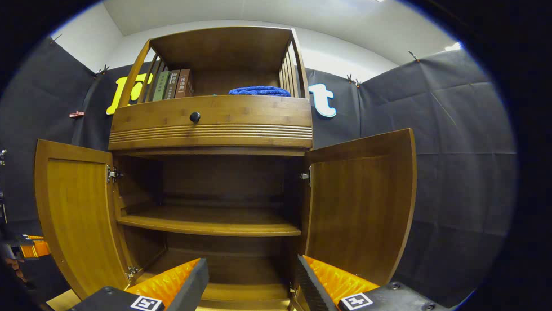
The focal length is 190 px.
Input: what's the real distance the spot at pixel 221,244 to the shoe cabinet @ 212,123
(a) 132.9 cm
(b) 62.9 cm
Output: b
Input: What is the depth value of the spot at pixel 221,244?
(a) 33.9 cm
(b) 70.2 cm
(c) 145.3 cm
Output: b
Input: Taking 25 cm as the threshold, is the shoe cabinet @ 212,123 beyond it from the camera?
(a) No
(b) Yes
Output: b
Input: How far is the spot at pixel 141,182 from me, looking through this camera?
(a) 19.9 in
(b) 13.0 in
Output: a
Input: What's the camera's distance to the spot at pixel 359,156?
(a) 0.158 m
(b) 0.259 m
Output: b
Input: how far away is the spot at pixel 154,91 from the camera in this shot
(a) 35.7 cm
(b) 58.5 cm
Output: b
